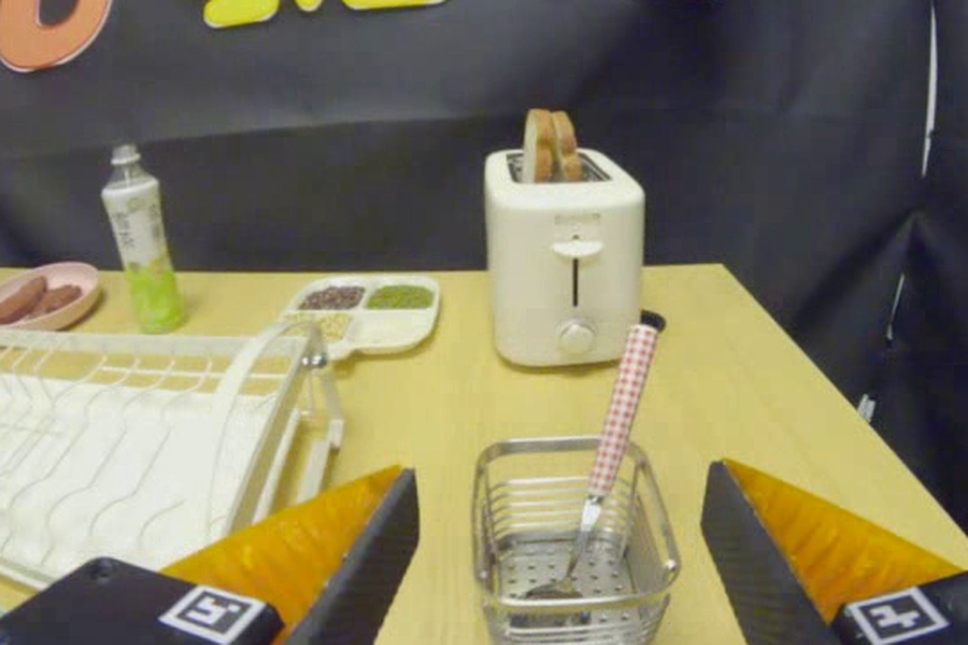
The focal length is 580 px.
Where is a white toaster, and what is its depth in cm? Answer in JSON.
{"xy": [558, 225], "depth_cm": 42.1}
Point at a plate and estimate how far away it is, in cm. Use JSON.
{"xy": [360, 328], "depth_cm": 50.6}
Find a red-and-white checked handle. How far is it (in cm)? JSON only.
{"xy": [614, 448], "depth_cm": 24.0}
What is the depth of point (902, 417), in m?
0.856
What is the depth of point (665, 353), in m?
0.508
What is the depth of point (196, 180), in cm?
66.7
